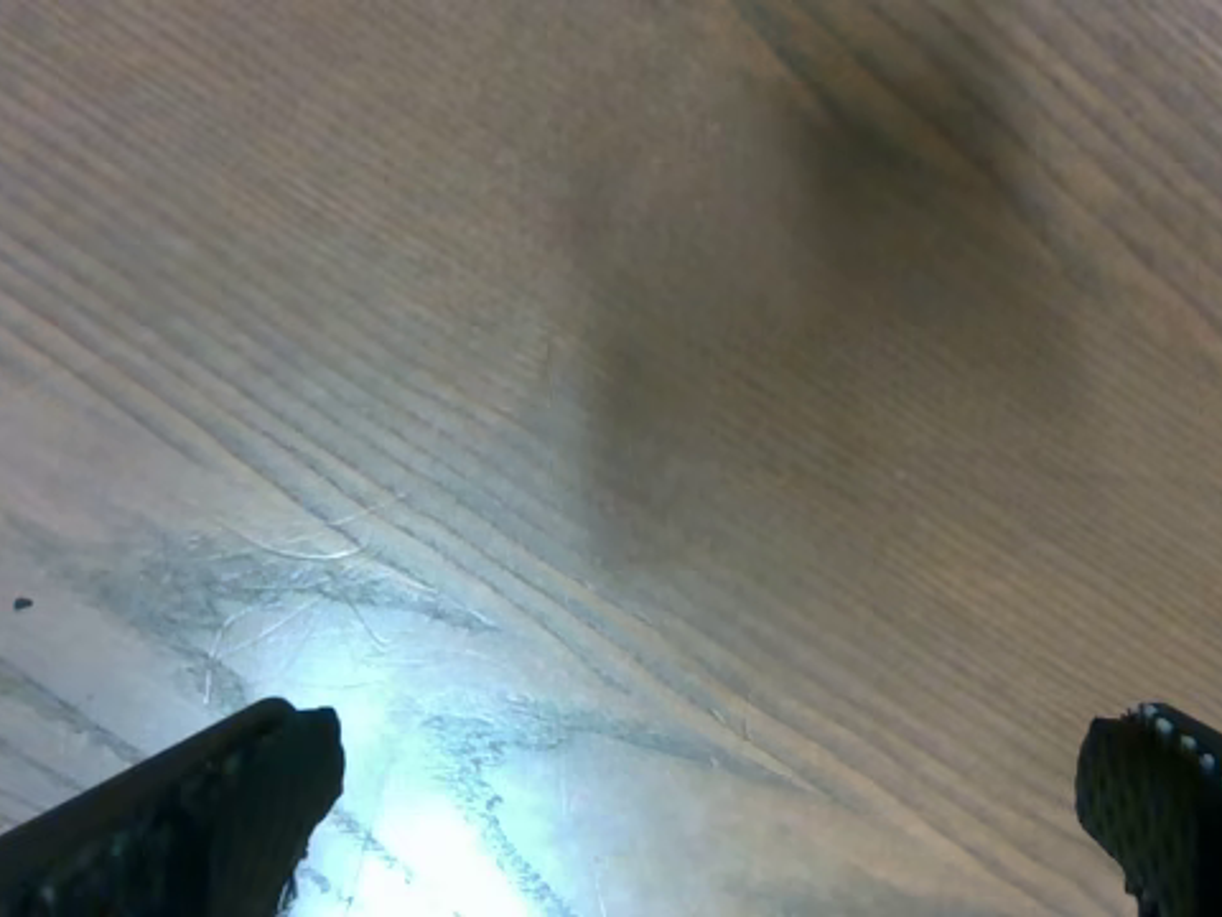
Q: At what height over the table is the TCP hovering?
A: Approximately 15 cm
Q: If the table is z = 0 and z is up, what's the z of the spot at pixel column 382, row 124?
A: Approximately 0 cm
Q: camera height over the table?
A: Approximately 24 cm
